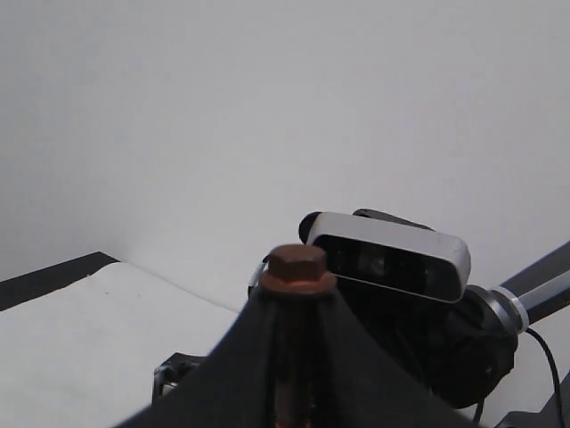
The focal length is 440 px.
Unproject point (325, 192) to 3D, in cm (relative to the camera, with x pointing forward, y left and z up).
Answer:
(71.5, -6.5, 0.5)

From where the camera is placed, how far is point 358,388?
7.1 centimetres

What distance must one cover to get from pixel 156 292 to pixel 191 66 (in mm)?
407

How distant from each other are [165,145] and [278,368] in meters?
0.74

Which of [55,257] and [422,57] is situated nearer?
[422,57]

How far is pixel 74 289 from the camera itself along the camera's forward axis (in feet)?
2.37

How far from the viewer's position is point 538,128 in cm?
60.5

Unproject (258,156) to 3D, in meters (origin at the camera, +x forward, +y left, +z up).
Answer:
(0.741, 0.046, 0.065)

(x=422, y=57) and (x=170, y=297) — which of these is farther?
(x=170, y=297)

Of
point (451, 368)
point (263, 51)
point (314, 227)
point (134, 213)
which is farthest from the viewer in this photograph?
point (134, 213)

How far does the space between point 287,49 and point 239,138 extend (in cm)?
16.5

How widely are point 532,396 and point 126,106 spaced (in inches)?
32.20

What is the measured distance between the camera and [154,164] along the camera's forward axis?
2.647 ft

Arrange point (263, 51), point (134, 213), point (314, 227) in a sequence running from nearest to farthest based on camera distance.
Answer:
point (314, 227), point (263, 51), point (134, 213)

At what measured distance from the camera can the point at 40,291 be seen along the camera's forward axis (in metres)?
0.68

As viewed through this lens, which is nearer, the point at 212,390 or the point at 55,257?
the point at 212,390

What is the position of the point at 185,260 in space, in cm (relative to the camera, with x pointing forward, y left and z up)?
(83.1, 18.9, -12.4)

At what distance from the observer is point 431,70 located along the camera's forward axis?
632 mm

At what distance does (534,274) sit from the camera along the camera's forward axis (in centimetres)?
33.9

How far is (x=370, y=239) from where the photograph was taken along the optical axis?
19.6 centimetres

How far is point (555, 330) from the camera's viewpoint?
62.7 cm

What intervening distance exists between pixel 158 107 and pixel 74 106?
0.18 meters

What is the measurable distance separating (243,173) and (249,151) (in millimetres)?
41
